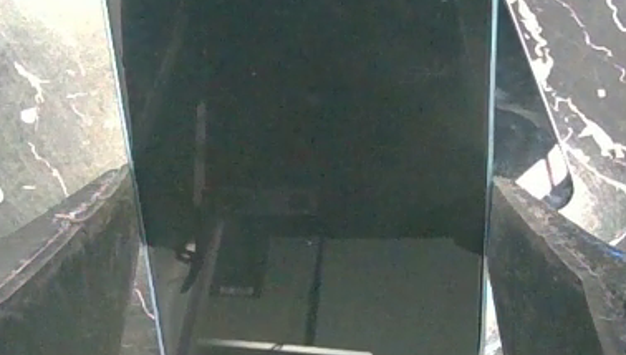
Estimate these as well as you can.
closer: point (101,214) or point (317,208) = point (101,214)
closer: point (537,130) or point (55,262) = point (55,262)
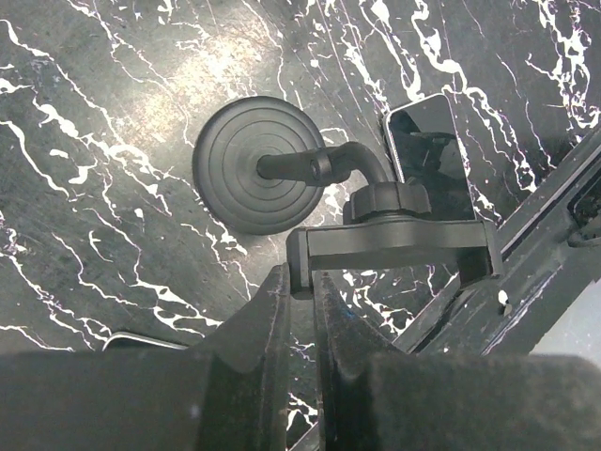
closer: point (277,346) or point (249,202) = point (277,346)
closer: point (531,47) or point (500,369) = point (500,369)
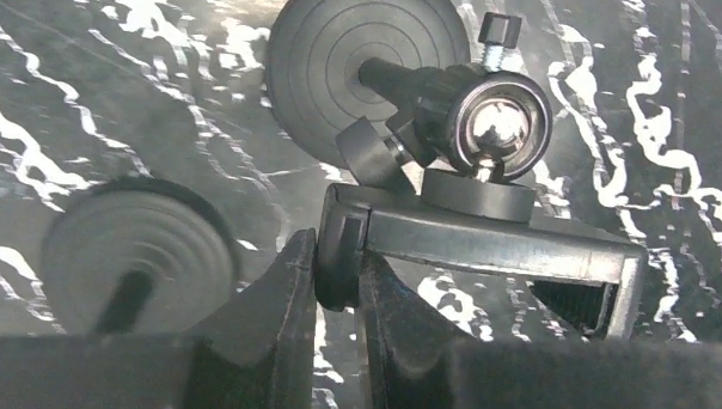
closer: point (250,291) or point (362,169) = point (250,291)
